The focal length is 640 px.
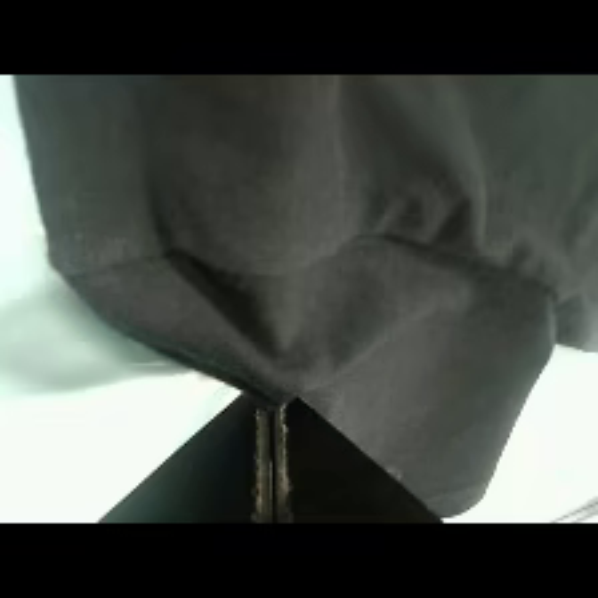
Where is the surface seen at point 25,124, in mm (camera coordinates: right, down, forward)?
(-42, -31, 106)

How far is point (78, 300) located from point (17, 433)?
0.035 meters

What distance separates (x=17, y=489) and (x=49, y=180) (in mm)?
77

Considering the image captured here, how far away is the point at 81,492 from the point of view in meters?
0.162

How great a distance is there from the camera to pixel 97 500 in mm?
167

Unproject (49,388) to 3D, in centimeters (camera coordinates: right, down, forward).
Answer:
(-5.0, 1.7, 13.8)

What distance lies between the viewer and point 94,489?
0.540ft

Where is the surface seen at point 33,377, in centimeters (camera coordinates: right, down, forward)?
(-5.2, 1.4, 13.5)

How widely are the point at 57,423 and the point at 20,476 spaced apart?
0.053ft

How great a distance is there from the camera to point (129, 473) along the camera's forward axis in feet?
0.554

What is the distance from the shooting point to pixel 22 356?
0.427 ft

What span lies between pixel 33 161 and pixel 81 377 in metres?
0.051

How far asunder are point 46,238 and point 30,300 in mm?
14

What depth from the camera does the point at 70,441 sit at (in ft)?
0.495

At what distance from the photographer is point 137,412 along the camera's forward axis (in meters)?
0.158

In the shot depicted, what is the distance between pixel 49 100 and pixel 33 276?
0.110 ft

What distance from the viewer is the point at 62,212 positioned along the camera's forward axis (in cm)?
11.9

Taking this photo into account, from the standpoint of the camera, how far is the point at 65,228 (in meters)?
0.121
